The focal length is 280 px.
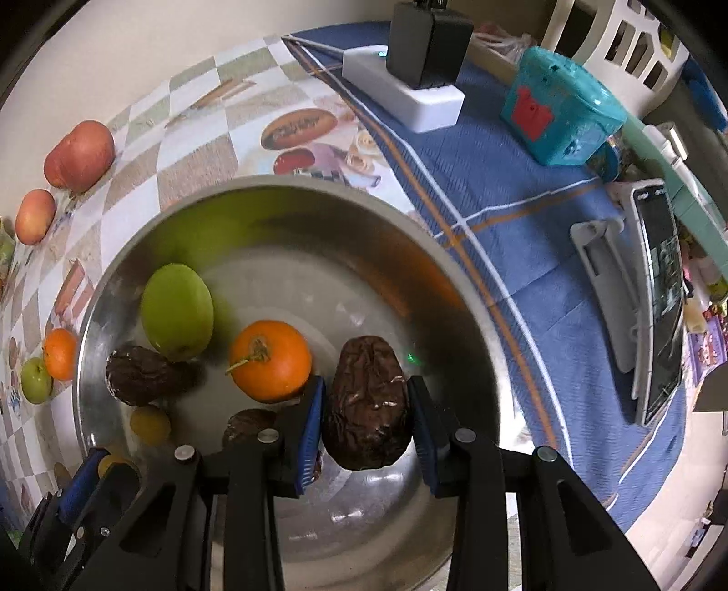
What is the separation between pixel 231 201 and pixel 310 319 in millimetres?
74

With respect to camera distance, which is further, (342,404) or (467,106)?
(467,106)

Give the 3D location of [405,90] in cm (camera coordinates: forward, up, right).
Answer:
(14.8, 15.5, 3.0)

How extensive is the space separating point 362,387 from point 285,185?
9.8cm

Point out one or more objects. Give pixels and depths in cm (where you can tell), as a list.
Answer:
- teal box (560, 109)
- green fruit (178, 312): 10.5 cm
- stand (660, 300)
- wrinkled dark brown fruit (366, 400): 9.6 cm
- black adapter (410, 77): 14.0 cm

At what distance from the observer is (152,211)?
0.486ft

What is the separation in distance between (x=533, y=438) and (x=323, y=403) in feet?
0.362

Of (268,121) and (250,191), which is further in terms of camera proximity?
(268,121)

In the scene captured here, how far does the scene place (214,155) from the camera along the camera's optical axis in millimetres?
155

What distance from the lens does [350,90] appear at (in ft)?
0.612

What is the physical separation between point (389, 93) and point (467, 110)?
0.073 metres

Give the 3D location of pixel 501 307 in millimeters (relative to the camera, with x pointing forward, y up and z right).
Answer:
(131, 3, 71)

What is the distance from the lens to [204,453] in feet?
0.394

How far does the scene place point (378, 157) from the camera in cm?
15.3

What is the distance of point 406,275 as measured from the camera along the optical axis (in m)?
0.123

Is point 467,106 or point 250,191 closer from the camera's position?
point 250,191

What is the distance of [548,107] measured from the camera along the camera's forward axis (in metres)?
0.127

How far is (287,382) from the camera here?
104 millimetres
